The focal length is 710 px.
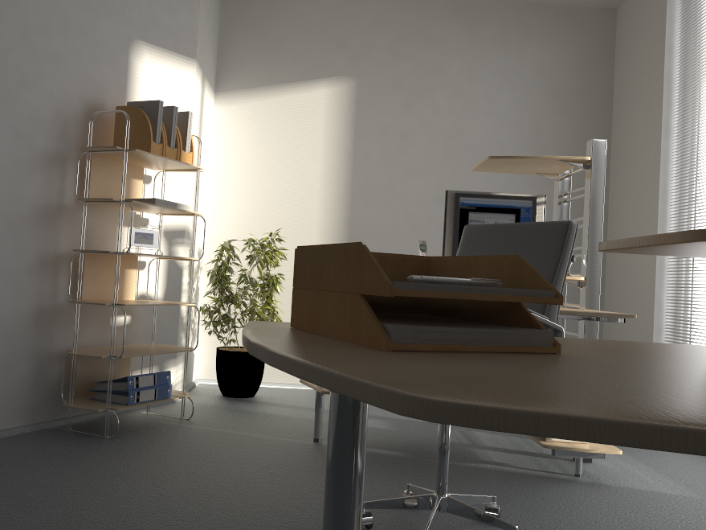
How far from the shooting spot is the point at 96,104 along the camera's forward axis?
371cm

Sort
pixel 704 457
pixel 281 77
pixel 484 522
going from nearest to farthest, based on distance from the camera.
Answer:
1. pixel 484 522
2. pixel 704 457
3. pixel 281 77

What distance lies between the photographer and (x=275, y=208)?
527 centimetres

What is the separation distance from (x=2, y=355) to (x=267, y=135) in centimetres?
263

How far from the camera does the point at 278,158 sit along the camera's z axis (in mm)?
5276

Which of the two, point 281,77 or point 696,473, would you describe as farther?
point 281,77

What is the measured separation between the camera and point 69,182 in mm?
3571

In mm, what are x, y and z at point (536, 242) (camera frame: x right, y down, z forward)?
(626, -77, 2440)

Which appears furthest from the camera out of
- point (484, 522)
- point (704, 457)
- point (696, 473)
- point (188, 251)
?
point (188, 251)

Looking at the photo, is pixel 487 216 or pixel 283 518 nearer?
pixel 283 518

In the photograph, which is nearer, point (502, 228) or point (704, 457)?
point (502, 228)

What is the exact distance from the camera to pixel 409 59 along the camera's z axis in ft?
17.5

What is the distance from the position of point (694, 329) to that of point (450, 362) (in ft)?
14.0

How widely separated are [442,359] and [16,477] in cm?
249

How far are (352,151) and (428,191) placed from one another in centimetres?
64

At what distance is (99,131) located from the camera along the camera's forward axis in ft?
12.3

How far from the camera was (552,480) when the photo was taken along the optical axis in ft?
10.1

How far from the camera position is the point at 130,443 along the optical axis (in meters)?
3.28

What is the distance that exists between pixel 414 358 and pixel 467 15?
514 cm

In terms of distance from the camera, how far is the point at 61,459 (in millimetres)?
2942

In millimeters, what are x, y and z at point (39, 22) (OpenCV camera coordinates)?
(-1491, -1155, 3359)

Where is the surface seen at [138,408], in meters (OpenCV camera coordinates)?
(-1.23, 0.82, 4.08)

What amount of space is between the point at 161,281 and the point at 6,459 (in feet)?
5.08
